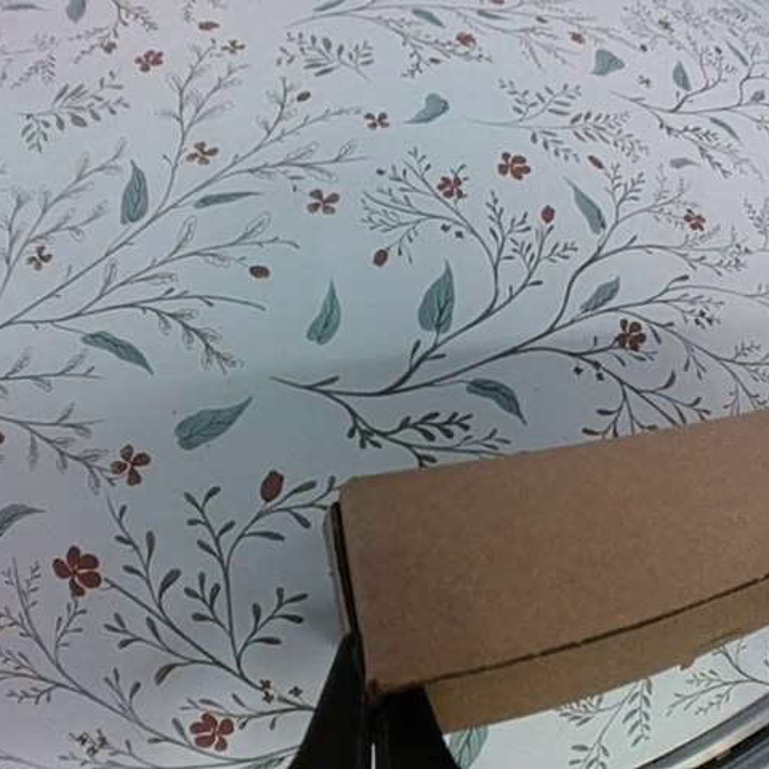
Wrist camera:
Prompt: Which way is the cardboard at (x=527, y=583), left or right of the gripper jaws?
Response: right

